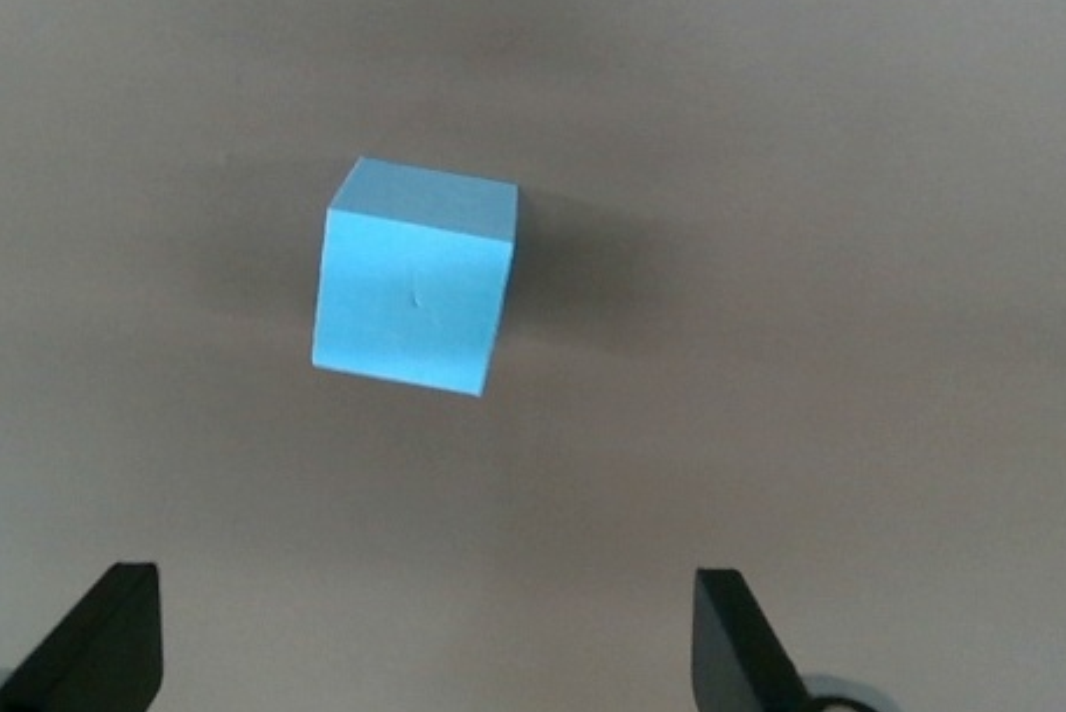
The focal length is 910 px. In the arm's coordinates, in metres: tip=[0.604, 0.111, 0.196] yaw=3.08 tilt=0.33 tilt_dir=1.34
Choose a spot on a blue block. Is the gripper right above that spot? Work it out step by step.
Blue block: pixel (416, 262)
Going straight down, the gripper lands at: (480, 249)
Offset right in the image ≈ -0.022 m
Offset up in the image ≈ -0.005 m
Image right, in the arm's axes = (cos(yaw), sin(yaw)) = (cos(3.08), sin(3.08)) = (-0.998, 0.062)
Image up, in the arm's axes = (-sin(yaw), cos(yaw)) = (-0.062, -0.998)
Move = offset right × image right + offset up × image up = -0.022 × (-0.998, 0.062) + (-0.005) × (-0.062, -0.998) = (0.022, 0.004) m
Goal = tip + move = (0.604, 0.111) + (0.022, 0.004) = (0.626, 0.115) m
Distance to move = √(0.022² + 0.004²) = 0.022 m
Lined up (within 0.02 m)? 0.022 ≥ 0.02, so no
